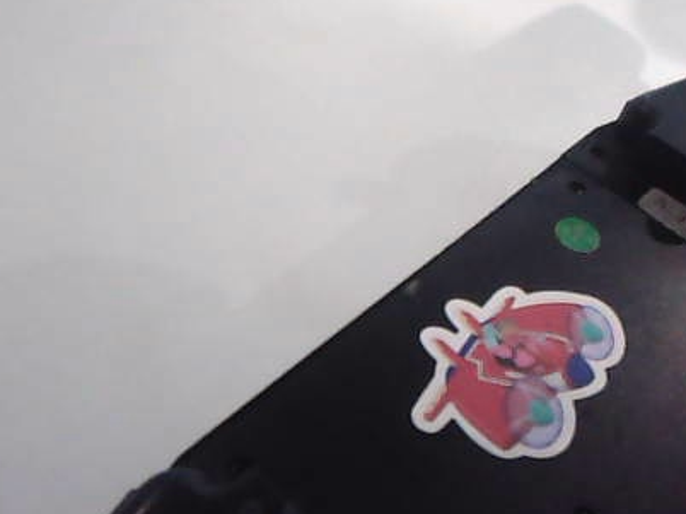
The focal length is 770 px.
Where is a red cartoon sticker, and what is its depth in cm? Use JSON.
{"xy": [519, 357], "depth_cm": 15.0}
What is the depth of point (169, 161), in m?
0.190
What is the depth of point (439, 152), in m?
0.215
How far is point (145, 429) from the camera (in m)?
0.152
